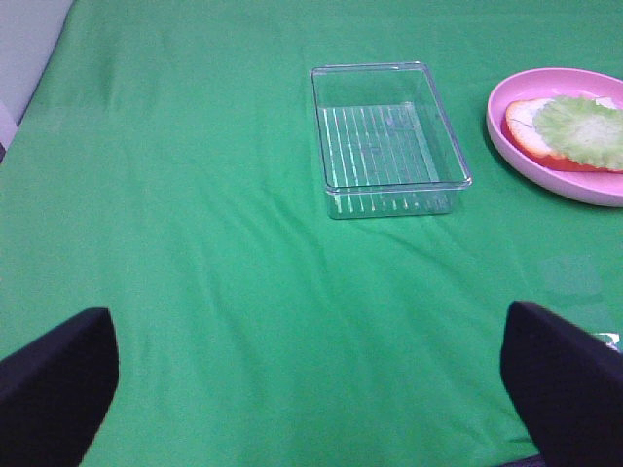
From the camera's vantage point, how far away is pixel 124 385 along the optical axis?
1.185 feet

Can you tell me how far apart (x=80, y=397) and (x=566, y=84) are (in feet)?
2.057

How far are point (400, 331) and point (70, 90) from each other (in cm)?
47.9

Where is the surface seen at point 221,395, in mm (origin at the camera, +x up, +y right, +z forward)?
(-135, -65, 357)

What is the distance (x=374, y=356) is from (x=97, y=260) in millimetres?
255

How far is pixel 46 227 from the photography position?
454mm

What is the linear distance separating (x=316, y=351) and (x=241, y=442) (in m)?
0.084

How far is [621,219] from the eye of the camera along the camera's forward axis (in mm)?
470

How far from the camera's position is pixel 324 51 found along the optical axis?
65.3cm

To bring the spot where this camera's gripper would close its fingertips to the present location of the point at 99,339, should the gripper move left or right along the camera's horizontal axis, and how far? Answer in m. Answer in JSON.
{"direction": "left", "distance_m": 0.048}

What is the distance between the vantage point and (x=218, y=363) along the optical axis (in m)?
0.372

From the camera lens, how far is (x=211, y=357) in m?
0.375

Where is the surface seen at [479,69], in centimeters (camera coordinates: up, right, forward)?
(18.6, 22.1, 62.9)

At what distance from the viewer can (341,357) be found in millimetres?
376

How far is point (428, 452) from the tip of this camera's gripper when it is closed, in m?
0.266

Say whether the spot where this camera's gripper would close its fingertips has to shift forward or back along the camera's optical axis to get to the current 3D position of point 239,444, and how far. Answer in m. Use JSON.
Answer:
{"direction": "forward", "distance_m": 0.216}

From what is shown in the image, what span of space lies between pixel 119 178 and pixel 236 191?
0.400 ft

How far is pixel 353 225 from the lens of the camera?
460 mm

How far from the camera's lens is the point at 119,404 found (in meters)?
0.352

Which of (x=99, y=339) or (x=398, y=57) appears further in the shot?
(x=398, y=57)

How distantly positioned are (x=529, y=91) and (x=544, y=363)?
21.59 inches

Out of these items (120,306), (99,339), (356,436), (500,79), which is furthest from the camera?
(500,79)

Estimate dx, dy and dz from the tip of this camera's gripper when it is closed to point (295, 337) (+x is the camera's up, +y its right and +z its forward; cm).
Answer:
(-6.9, -1.1, 26.6)

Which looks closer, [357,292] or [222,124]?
[357,292]

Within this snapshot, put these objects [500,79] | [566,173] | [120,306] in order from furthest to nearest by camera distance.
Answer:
[500,79] → [566,173] → [120,306]

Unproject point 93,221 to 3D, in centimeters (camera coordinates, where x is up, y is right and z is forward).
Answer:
(-0.9, -20.5, 45.9)

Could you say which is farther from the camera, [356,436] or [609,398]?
[356,436]
